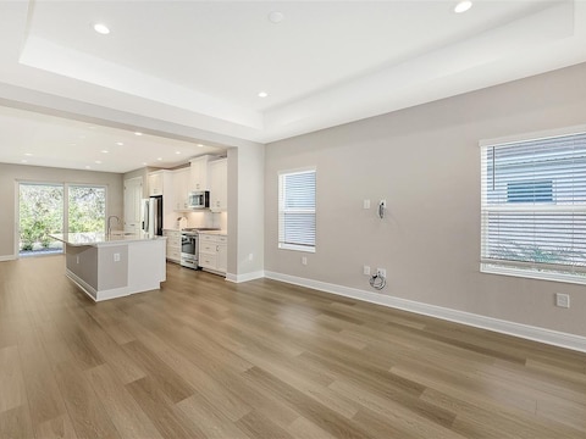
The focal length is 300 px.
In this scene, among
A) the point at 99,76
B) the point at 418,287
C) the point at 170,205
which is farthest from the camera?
the point at 170,205

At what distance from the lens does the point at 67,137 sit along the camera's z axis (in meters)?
5.09

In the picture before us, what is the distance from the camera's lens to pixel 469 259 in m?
3.47

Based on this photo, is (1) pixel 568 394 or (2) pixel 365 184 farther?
(2) pixel 365 184

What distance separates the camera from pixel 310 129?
4.74m

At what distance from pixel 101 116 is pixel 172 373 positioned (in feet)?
9.93

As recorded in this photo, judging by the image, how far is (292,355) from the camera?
2665mm

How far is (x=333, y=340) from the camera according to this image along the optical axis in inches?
117

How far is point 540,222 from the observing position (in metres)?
3.14

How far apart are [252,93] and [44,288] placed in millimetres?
4542

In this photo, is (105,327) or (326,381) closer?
(326,381)

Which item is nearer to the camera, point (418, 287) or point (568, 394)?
point (568, 394)

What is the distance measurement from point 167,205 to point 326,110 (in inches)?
209

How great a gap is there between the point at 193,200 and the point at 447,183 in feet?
16.7

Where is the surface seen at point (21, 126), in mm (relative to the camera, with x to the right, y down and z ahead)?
(-4282, -1471, 4409)

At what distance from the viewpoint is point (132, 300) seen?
4059 mm

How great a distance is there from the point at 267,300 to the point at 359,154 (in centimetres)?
244

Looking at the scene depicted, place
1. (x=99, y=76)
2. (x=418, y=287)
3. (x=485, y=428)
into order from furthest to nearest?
(x=418, y=287)
(x=99, y=76)
(x=485, y=428)

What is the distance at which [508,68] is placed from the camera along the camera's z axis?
2923mm

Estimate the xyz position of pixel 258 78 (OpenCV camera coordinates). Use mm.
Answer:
(-425, -1656, 3506)

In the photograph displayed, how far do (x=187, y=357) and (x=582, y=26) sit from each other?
4.00 m

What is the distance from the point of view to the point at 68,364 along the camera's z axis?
2.33 m

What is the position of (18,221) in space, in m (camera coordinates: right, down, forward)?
(-7.33, 0.05, 7.47)
